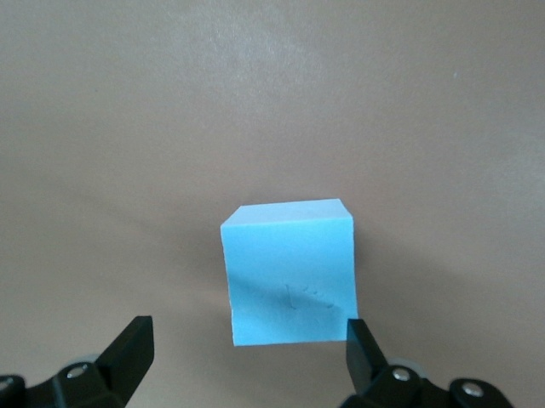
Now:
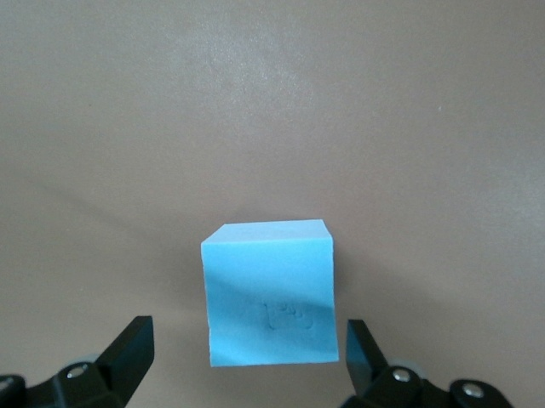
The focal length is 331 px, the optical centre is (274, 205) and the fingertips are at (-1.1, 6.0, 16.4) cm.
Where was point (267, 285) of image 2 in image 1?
[288, 266]
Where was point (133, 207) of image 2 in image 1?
[145, 192]
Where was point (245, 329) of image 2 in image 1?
[267, 309]
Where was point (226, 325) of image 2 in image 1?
[248, 305]
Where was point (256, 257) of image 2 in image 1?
[275, 238]
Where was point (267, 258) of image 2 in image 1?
[286, 239]
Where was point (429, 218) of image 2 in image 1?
[446, 190]
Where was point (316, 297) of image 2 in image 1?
[337, 276]
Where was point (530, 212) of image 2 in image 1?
out of view
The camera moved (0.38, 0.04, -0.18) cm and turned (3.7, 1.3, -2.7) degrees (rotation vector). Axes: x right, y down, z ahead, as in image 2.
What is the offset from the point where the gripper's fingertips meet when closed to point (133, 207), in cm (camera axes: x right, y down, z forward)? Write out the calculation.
Same point in image 1: (145, 192)
Lens distortion: small
Without the rotation = (145, 192) rotated by (-3.7, -1.3, 2.7) degrees = (137, 207)
Parallax in x = 137 - 133 = 4 px, too small to triangulate
Estimated depth ≈ 20.8 cm
Right of the camera ≈ -9.0 cm
Down from the camera ≈ 0.2 cm
From the fingertips = (right, down, depth) - fingertips = (-9.0, 0.2, 20.8) - (-1.1, 6.0, 16.4) = (-7.9, -5.8, 4.4) cm
Would closing now pinch that exact spot? no
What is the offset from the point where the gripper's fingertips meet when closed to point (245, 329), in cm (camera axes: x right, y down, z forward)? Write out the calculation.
Same point in image 1: (267, 309)
Lens distortion: small
Without the rotation = (267, 309) rotated by (-3.7, -1.3, 2.7) degrees = (254, 332)
Parallax in x = 254 - 245 = 9 px, too small to triangulate
Estimated depth ≈ 14.9 cm
Right of the camera = (x - centre x) · depth / focal length = (245 - 274) · 14.9 / 331 = -1.3 cm
Down from the camera = (y - centre y) · depth / focal length = (329 - 205) · 14.9 / 331 = 5.6 cm
From the fingertips = (right, down, depth) - fingertips = (-1.3, 5.6, 14.9) - (-1.1, 6.0, 16.4) = (-0.2, -0.4, -1.5) cm
Would closing now pinch that exact spot? yes
